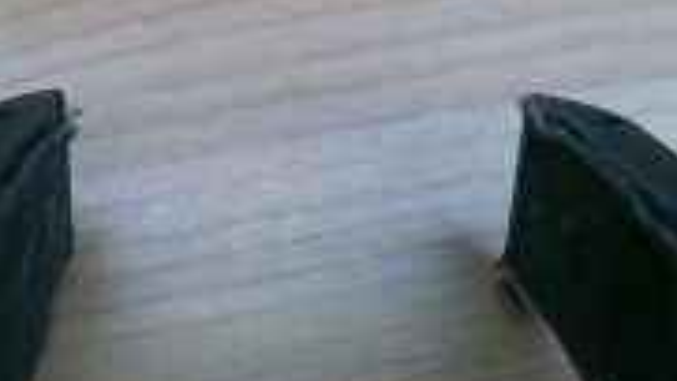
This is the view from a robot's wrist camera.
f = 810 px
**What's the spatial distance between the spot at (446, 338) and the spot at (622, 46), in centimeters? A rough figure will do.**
approx 6 cm

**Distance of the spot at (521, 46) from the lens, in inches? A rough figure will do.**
Close to 5 in.

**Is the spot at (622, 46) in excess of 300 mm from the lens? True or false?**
False.

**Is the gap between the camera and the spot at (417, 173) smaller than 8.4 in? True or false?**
True.

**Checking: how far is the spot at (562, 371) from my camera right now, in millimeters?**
About 110 mm.

